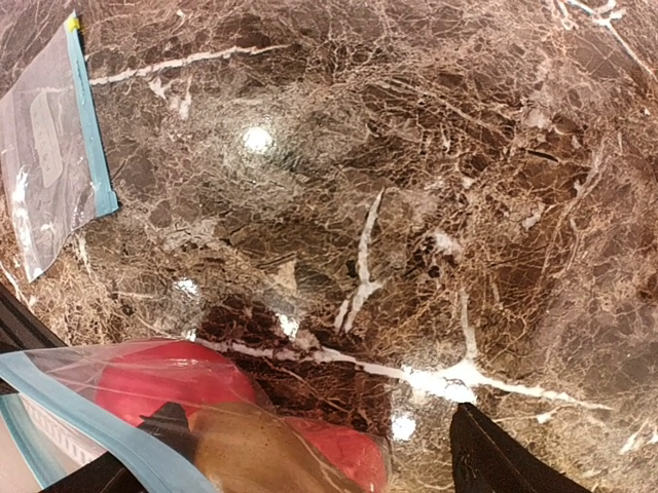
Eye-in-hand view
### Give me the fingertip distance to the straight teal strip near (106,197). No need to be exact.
Around 8 in to the straight teal strip near (106,197).

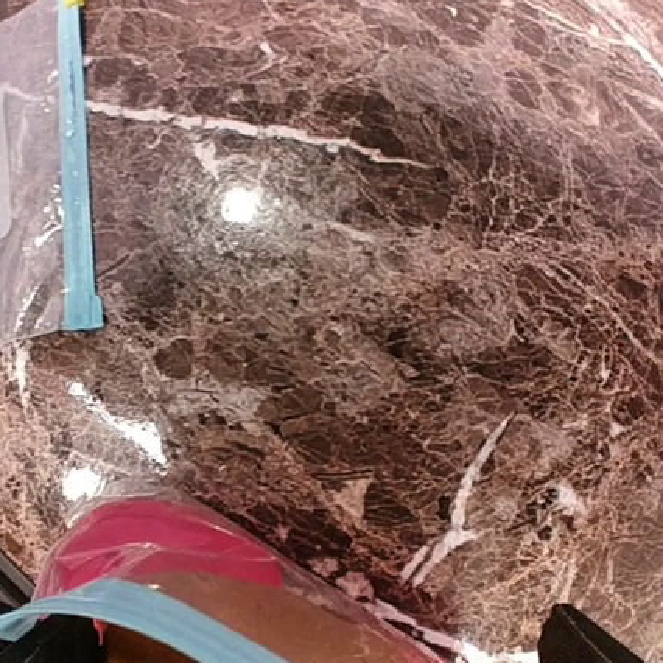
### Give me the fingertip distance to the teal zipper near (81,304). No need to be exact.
Around 7 in to the teal zipper near (81,304).

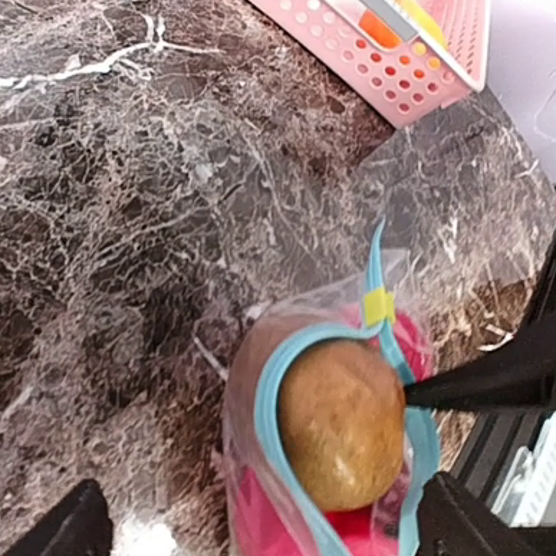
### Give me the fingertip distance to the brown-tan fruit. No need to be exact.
Around 2 in to the brown-tan fruit.

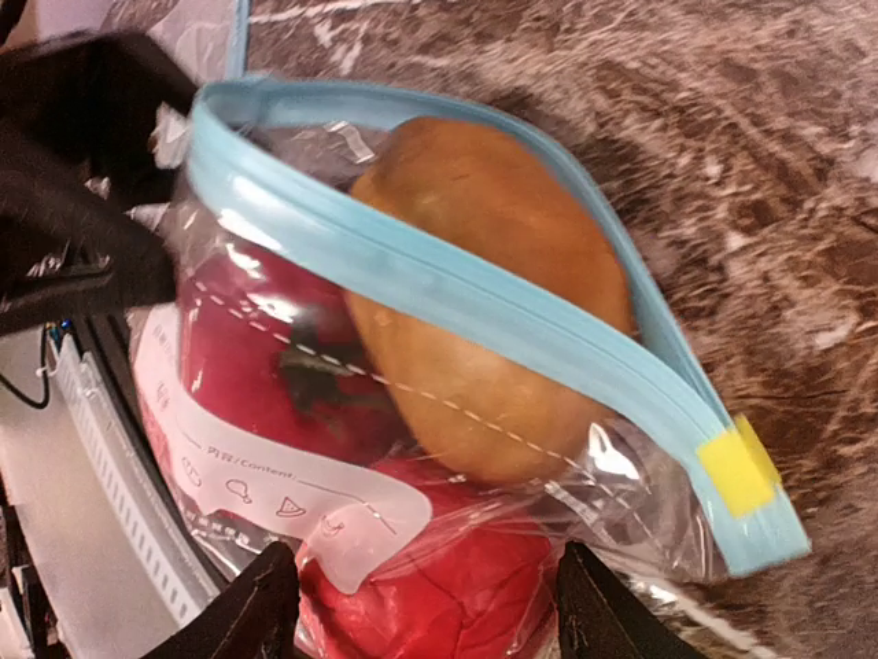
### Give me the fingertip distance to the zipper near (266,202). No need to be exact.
Around 3 in to the zipper near (266,202).

